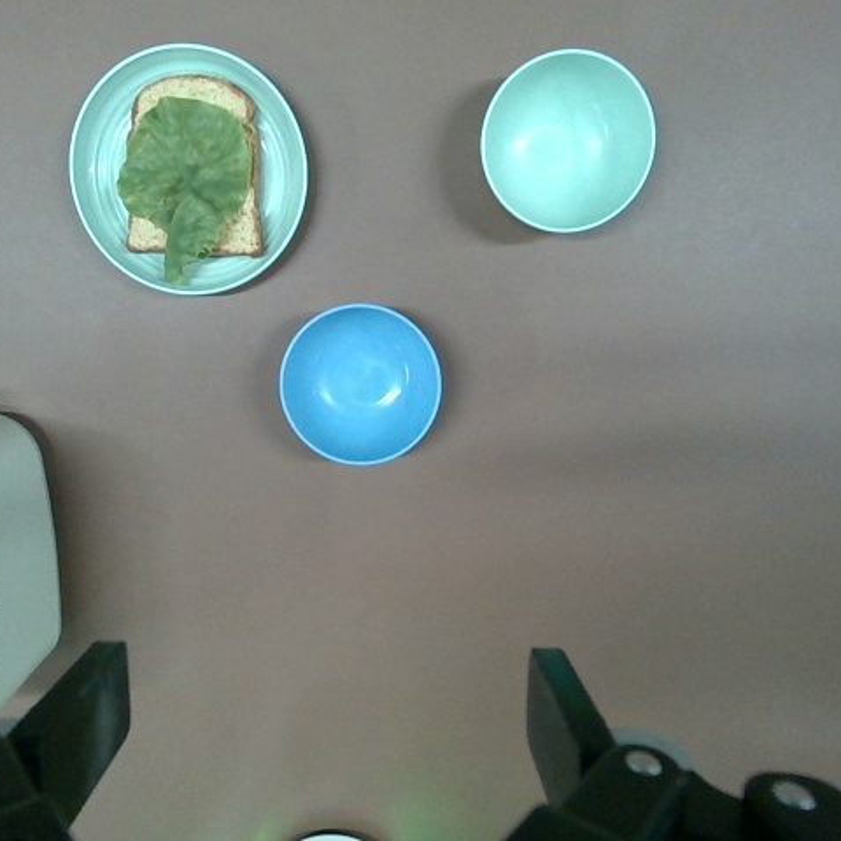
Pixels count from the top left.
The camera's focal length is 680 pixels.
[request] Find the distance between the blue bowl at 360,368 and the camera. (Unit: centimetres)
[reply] About 59.8 cm.
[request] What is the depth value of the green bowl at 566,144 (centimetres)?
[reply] About 56.6 cm.
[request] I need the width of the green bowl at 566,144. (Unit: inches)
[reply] About 5.3 in.
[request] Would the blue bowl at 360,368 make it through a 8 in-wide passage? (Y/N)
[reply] Y.
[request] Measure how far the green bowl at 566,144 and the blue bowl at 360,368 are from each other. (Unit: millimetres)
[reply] About 256 mm.
